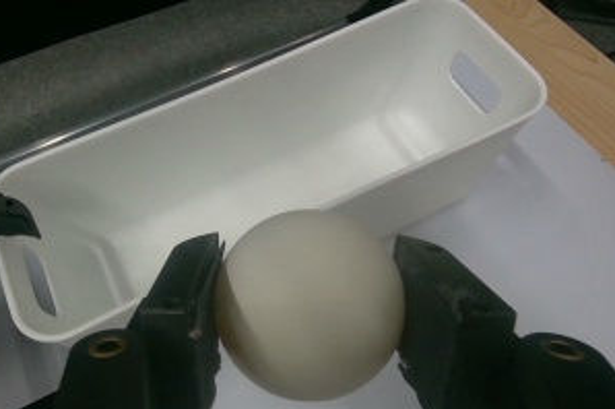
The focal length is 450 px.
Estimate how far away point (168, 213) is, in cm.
31.1
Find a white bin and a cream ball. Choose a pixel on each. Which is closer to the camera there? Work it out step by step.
White bin: pixel (279, 135), depth: about 30.2 cm
Cream ball: pixel (310, 333), depth: about 8.3 cm
Depths: 8.3 < 30.2
Answer: cream ball
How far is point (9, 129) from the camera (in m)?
1.24
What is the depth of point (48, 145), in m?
1.20
